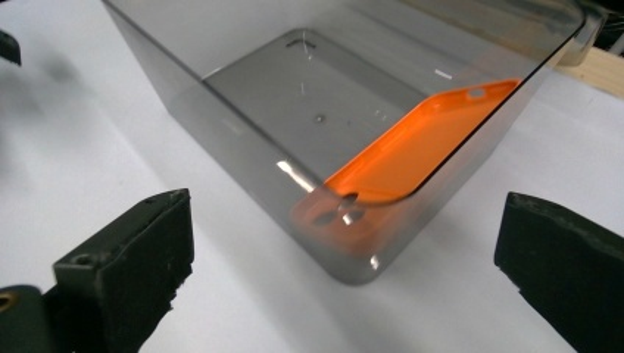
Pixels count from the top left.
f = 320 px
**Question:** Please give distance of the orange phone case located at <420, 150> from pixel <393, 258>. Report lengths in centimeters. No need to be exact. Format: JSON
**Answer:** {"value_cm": 8}

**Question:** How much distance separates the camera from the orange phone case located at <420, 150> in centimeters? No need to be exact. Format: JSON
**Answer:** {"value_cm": 23}

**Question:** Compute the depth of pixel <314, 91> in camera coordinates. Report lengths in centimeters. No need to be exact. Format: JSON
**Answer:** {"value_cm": 27}

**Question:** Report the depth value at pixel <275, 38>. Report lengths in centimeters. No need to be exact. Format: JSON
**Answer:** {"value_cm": 32}

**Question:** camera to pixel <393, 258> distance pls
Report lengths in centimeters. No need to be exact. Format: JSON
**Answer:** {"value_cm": 19}

